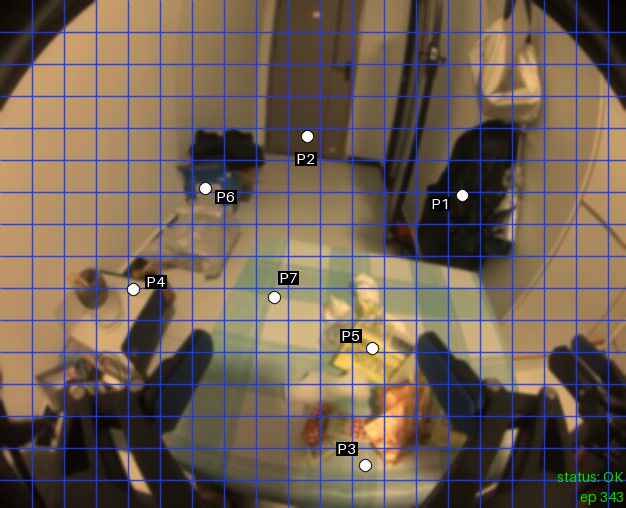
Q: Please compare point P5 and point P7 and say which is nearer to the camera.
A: point P5
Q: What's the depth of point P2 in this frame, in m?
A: 2.187
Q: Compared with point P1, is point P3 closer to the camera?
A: Yes
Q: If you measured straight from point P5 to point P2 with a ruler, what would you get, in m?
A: 2.385
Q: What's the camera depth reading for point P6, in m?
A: 1.152
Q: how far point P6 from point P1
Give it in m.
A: 1.175
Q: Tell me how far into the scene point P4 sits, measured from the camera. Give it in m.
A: 0.618
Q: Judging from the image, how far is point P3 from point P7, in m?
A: 0.243
